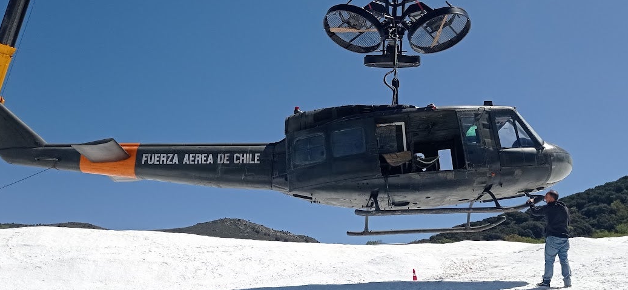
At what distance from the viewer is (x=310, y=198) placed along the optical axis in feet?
33.3

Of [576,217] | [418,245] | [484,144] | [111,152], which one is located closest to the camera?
[484,144]

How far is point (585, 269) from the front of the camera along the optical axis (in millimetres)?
10447

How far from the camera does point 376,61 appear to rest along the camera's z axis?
1022 centimetres

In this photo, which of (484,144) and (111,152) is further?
(111,152)

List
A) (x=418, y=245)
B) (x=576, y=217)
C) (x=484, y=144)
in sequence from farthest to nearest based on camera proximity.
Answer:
(x=576, y=217)
(x=418, y=245)
(x=484, y=144)

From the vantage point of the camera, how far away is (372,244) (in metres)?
18.0

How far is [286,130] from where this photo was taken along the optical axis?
10281 mm

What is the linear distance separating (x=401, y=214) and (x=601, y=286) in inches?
130

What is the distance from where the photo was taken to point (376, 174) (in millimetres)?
9300

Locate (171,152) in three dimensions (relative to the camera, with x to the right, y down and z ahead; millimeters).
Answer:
(-2875, 155, 10846)

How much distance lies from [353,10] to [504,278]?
18.6 feet

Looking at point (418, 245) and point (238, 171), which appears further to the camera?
point (418, 245)

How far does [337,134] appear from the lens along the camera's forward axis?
31.3ft

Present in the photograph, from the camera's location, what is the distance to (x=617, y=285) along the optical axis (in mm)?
7916

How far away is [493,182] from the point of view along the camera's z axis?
30.3ft

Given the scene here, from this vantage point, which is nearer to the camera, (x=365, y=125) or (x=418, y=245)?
(x=365, y=125)

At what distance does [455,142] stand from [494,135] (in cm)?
89

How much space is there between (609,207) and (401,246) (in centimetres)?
2272

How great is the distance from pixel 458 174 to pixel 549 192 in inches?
59.3

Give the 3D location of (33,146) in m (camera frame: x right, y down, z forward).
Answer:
(-6.12, 0.02, 11.82)

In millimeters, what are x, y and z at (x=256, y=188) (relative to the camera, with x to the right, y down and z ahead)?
(-1135, 862, 10585)

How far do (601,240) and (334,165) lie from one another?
1016cm
